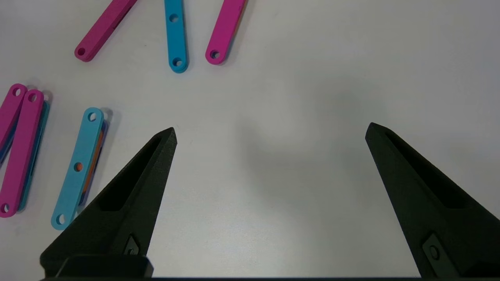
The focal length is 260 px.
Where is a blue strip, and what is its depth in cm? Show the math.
Pixel: (70, 195)
Edges: (59, 229), (97, 108)
Apparent size = √((97 - 59)² + (229 - 108)²) = 127 px
Physical size ≈ 11.7 cm
Depth = focal length · physical size / apparent size = 260 · 11.7 / 127 = 24.0 cm
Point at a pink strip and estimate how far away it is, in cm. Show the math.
Pixel: (101, 30)
Edges: (96, 21), (111, 32)
Apparent size = √((111 - 96)² + (32 - 21)²) = 19 px
Physical size ≈ 2.0 cm
Depth = focal length · physical size / apparent size = 260 · 2.0 / 19 = 27.4 cm
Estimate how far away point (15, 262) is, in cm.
24.4
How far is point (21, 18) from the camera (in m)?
0.295
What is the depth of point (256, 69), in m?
0.248
